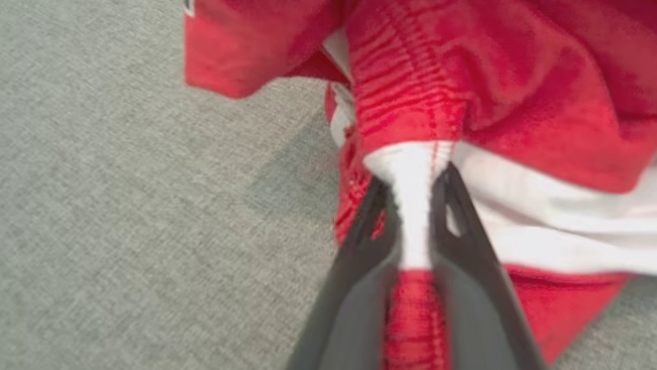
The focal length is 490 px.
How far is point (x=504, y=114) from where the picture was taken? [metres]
I'd say 0.092 metres.

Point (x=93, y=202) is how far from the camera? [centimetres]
That's 15.6 centimetres.

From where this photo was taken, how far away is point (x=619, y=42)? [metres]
Close to 0.081 metres.

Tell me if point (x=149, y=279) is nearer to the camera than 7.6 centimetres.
no

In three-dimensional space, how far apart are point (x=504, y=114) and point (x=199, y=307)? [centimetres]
Approximately 8.8 centimetres.

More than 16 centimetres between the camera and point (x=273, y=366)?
no

